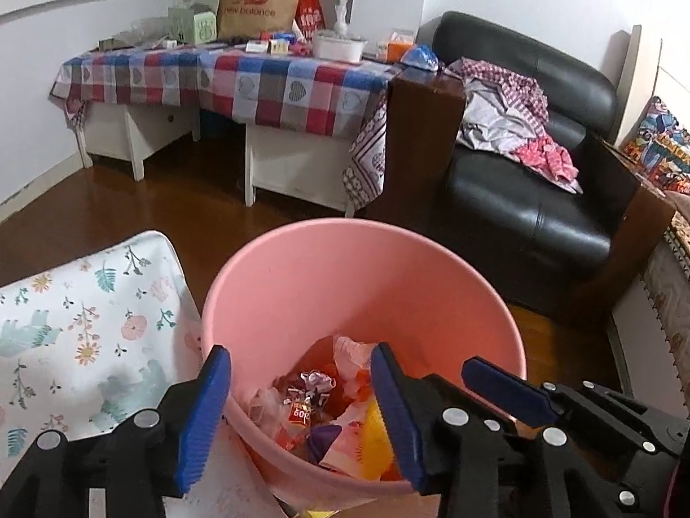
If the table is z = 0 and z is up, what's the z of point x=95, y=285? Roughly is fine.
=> roughly 0 centimetres
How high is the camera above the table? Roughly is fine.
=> roughly 21 centimetres
